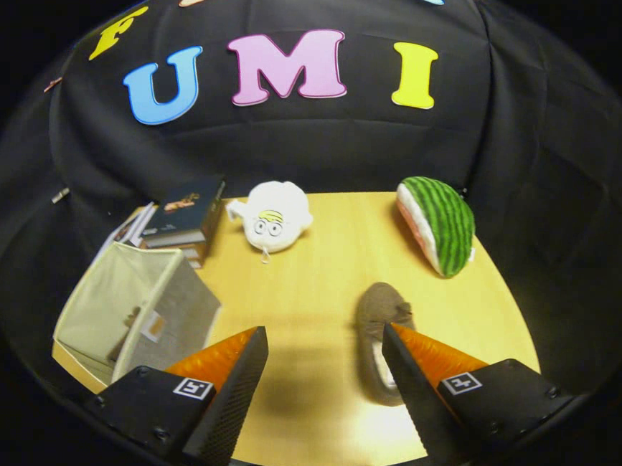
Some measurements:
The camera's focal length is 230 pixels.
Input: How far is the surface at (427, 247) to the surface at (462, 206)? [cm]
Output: Roughly 12.4 centimetres.
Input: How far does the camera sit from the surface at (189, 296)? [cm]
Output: Roughly 32.5 centimetres.
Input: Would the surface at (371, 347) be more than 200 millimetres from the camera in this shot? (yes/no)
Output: Yes.
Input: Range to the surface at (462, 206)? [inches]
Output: Roughly 16.1 inches.
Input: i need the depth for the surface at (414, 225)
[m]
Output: Roughly 0.466 metres.
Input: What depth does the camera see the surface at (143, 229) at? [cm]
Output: Roughly 45.8 centimetres.
